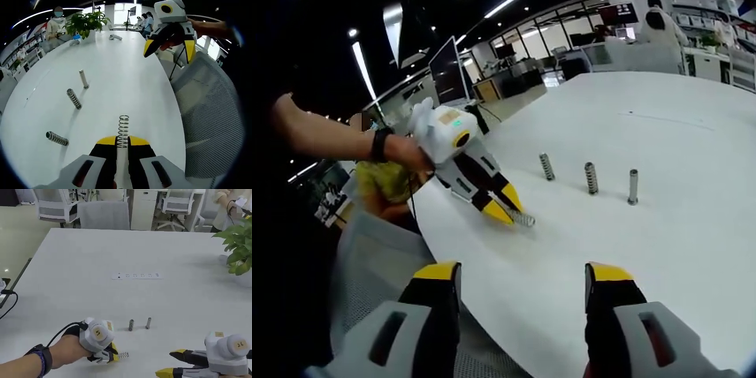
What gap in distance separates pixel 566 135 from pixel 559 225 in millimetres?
285

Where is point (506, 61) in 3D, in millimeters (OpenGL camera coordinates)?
(-11, 3575, -4385)

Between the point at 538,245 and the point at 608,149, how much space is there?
25.1 cm

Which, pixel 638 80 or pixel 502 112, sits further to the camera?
pixel 502 112

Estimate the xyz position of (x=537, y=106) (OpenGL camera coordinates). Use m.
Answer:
(0.137, 0.352, -0.734)

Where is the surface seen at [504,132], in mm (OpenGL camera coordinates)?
(0, 198, -642)

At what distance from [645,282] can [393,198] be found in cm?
117.2

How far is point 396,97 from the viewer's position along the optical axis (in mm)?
4693

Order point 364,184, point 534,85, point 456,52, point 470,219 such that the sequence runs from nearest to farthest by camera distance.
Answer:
point 470,219
point 456,52
point 364,184
point 534,85

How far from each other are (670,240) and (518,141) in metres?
0.465

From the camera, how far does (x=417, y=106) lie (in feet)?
0.622

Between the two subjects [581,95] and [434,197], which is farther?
[581,95]

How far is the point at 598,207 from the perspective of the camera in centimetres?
25.7

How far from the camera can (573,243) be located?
0.236 metres

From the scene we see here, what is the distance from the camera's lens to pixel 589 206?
10.53 inches

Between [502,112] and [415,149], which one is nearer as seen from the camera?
[415,149]

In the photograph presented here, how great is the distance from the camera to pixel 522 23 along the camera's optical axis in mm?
4121

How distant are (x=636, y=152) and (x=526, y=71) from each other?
5.261 meters

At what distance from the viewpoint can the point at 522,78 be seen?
438.9 cm

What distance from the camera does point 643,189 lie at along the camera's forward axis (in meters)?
0.236

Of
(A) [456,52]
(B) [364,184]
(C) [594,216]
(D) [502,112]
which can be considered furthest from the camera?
(D) [502,112]

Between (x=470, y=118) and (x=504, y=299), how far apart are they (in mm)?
234

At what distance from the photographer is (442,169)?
248mm
